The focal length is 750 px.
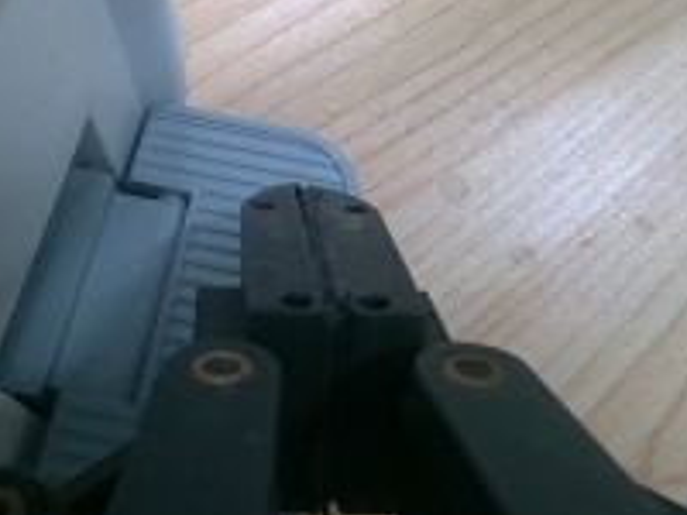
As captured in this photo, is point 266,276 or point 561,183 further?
point 561,183

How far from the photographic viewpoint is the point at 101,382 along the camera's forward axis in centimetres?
8.5

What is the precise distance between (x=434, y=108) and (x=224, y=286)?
0.071m

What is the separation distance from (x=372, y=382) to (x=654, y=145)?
87mm

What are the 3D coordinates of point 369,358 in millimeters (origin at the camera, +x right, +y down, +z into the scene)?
(2, 10, 78)

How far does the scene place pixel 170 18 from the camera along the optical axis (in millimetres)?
116

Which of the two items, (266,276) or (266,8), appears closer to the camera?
(266,276)

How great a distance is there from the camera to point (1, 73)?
7.4 centimetres

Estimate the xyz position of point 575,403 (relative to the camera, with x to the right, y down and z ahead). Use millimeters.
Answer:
(34, 21, 118)

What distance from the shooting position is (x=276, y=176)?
4.28 inches

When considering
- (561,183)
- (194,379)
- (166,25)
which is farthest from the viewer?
(561,183)

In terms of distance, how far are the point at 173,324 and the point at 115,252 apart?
21 mm

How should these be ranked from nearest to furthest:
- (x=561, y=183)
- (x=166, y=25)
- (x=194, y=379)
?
1. (x=194, y=379)
2. (x=166, y=25)
3. (x=561, y=183)

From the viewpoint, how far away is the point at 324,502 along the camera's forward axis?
81 millimetres

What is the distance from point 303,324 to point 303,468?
1.6 centimetres

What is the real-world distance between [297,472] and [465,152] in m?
0.077

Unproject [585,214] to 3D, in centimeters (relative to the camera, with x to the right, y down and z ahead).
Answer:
(4.0, -0.8, 13.4)

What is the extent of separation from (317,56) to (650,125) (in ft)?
0.205

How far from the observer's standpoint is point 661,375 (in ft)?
0.398

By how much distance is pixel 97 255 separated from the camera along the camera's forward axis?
106 millimetres

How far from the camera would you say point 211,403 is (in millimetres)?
64

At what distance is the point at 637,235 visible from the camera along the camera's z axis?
132mm

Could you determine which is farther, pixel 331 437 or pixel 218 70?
pixel 218 70
